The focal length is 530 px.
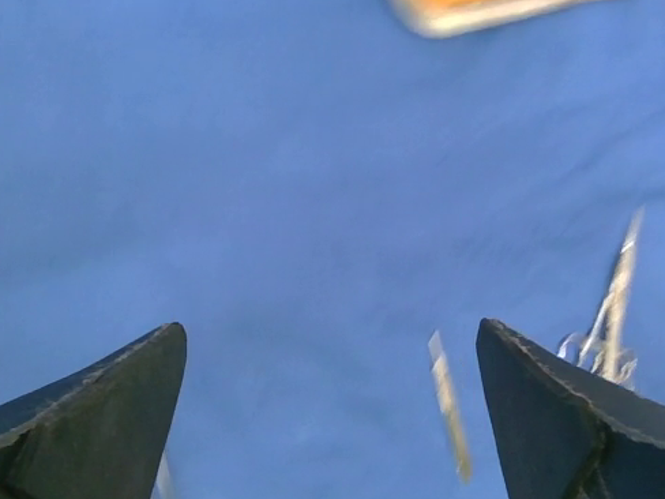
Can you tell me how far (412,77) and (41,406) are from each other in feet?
1.044

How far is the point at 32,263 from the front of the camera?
0.936 feet

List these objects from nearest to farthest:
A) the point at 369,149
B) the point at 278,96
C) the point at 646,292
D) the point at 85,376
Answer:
the point at 85,376 → the point at 278,96 → the point at 369,149 → the point at 646,292

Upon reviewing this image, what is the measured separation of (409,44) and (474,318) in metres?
0.201

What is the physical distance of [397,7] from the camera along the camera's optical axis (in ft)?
1.141

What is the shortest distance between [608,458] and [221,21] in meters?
0.305

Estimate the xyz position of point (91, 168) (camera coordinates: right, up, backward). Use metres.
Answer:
(-0.129, 0.044, -0.291)

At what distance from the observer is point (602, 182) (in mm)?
423

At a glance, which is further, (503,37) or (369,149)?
(503,37)

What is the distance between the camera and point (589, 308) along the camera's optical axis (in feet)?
1.418

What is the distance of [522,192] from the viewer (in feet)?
1.295

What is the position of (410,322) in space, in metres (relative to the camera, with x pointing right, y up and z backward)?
(0.055, -0.051, -0.370)

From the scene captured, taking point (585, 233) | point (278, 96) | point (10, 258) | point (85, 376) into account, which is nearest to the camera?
point (85, 376)

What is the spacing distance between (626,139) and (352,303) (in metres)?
0.276

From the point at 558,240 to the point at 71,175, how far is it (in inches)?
13.48

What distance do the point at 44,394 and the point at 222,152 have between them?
234 millimetres

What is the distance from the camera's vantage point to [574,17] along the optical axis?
401 millimetres

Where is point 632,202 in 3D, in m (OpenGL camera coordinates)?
(0.257, 0.040, -0.438)

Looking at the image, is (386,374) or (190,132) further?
(386,374)

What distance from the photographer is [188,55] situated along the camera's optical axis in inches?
12.00

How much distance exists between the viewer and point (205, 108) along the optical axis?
31.0 centimetres

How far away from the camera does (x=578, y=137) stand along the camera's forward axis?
16.16 inches
